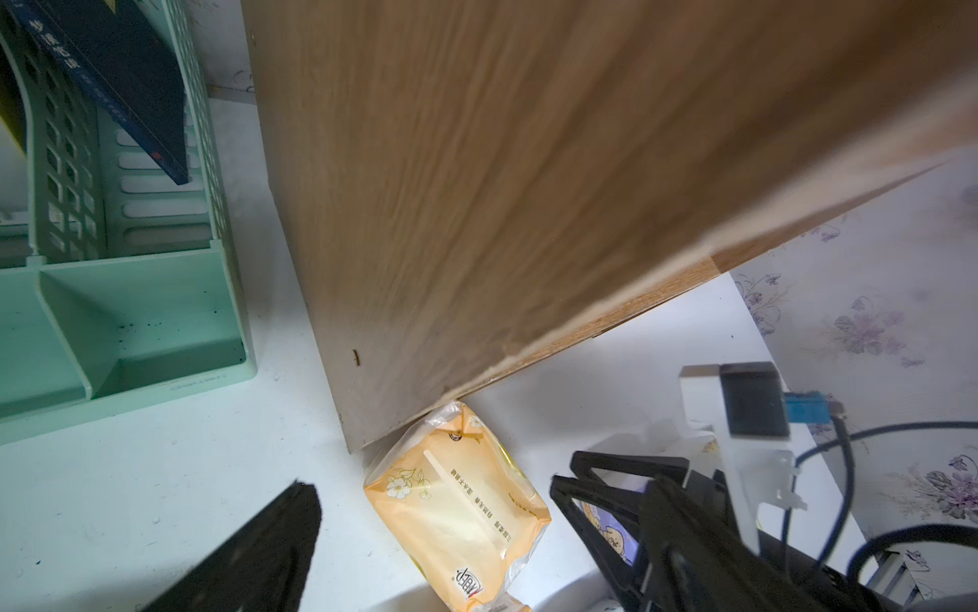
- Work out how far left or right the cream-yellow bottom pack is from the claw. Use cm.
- 1.5cm to the left
